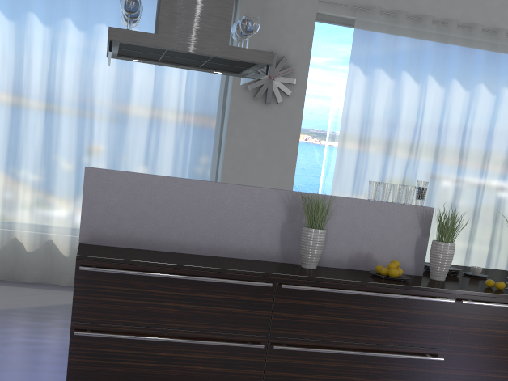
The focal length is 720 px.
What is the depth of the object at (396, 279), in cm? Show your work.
Edge pixels: (370, 274), (409, 278)
Real size ≈ 24.0 cm
Apparent size = √((409 − 370)² + (278 − 274)²) = 39 px
Distance from the camera = focal length × real size / apparent size = 720 × 24.0 / 39 = 443.1 cm
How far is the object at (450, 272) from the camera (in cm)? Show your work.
Edge pixels: (424, 269), (458, 274)
Real size ≈ 24.2 cm
Apparent size = √((458 − 424)² + (274 − 269)²) = 34 px
Distance from the camera = focal length × real size / apparent size = 720 × 24.2 / 34 = 512.5 cm
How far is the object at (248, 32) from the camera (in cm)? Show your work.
Edge pixels: (257, 16), (240, 45)
Real size ≈ 20.8 cm
Apparent size = √((257 − 240)² + (45 − 16)²) = 34 px
Distance from the camera = focal length × real size / apparent size = 720 × 20.8 / 34 = 440.5 cm
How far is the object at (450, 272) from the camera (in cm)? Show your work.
Edge pixels: (423, 268), (459, 273)
Real size ≈ 24.8 cm
Apparent size = √((459 − 423)² + (273 − 268)²) = 36 px
Distance from the camera = focal length × real size / apparent size = 720 × 24.8 / 36 = 496.0 cm
